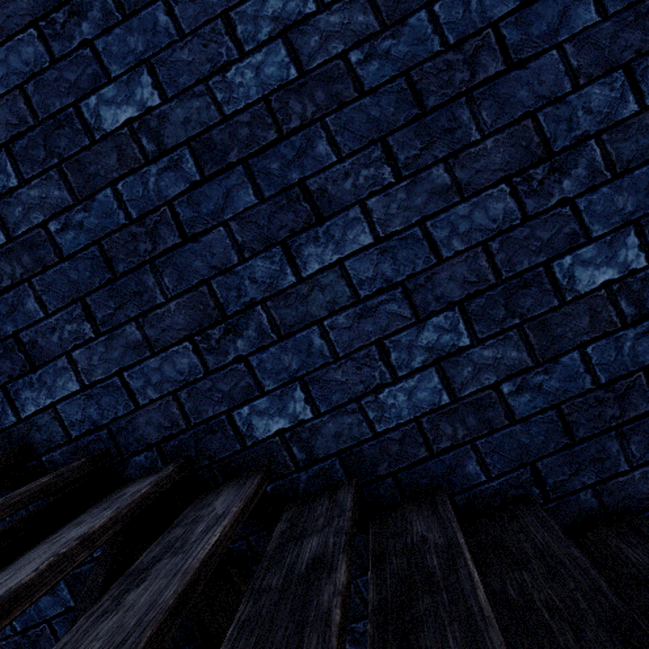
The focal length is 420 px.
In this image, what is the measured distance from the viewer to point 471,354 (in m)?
1.75

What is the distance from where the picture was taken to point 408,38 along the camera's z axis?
176cm

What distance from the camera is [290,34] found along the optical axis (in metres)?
1.81

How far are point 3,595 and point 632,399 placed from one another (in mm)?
2165

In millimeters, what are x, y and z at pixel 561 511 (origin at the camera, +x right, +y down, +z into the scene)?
(1020, 808, 1720)

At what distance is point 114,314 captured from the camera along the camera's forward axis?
194 cm

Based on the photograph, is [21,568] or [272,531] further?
[272,531]

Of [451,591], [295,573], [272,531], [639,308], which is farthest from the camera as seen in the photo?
[272,531]

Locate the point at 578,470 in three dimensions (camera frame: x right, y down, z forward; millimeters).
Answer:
(1079, 620, 1708)

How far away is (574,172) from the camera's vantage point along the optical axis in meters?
1.69

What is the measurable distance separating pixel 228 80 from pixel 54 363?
58.4 inches

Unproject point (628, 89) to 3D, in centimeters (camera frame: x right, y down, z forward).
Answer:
(118, -90, 166)

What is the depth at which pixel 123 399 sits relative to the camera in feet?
6.38

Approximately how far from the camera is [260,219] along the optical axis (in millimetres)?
1847

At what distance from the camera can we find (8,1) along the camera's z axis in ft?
6.42

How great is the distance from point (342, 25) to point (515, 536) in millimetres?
2119

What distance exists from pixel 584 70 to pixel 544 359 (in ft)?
3.74

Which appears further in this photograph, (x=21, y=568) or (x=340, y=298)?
(x=340, y=298)

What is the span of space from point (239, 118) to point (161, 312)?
2.94 feet

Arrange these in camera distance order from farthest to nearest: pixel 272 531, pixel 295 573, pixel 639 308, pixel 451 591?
pixel 272 531 > pixel 639 308 > pixel 295 573 > pixel 451 591

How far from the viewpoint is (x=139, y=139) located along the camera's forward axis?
1.90 meters

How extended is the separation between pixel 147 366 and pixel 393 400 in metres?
1.12

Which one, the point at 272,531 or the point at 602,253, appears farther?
the point at 272,531
